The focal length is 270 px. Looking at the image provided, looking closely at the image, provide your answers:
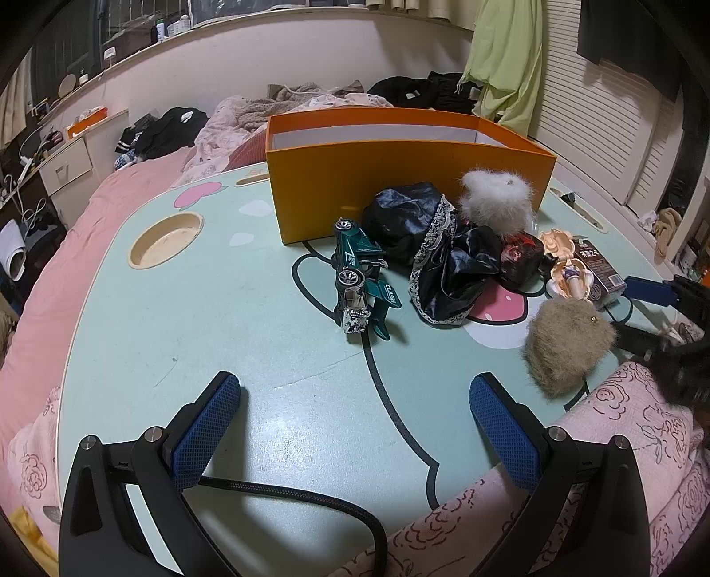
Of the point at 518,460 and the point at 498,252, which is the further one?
the point at 498,252

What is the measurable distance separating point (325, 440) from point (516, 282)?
0.14 m

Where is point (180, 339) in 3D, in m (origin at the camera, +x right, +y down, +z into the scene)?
(-0.093, 0.024, 0.128)

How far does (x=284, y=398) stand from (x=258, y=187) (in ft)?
0.68

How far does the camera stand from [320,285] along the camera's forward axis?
155mm

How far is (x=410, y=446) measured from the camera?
0.10 meters

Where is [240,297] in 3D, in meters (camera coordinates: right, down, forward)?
(-0.063, 0.001, 0.148)

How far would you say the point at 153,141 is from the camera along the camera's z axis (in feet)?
2.60

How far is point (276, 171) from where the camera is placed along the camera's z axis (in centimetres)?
14.0

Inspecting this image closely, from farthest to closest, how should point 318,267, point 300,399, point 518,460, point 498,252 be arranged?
point 318,267
point 498,252
point 300,399
point 518,460

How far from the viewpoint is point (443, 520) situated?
0.07 metres

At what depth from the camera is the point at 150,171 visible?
28.15 inches

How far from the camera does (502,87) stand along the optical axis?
67.8 centimetres

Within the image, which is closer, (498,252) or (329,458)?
(329,458)

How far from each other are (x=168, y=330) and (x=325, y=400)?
0.10 meters

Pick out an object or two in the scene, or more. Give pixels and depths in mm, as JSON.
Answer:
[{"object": "brown fluffy ball", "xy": [567, 346], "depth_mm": 93}, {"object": "mint-green table", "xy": [221, 320], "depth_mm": 138}, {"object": "orange box", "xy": [348, 174], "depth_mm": 150}, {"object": "green toy car", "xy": [355, 275], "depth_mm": 121}, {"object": "white fluffy ball", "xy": [496, 199], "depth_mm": 130}, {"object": "dark red-black packet", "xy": [522, 260], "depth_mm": 140}]

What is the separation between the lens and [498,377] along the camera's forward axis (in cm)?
11.6

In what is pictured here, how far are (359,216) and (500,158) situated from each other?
0.366 ft
